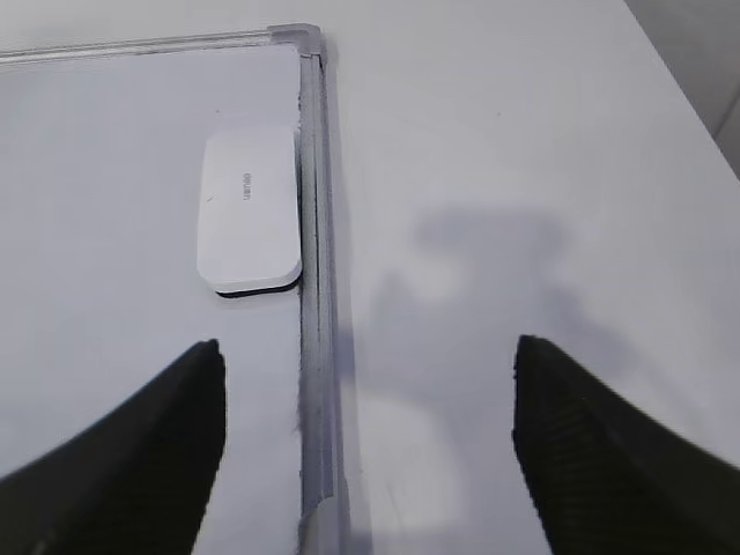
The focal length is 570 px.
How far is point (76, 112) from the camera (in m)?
0.47
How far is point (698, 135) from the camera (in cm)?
42.9
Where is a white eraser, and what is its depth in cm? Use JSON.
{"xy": [248, 219], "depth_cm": 35.7}
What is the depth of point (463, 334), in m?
0.34
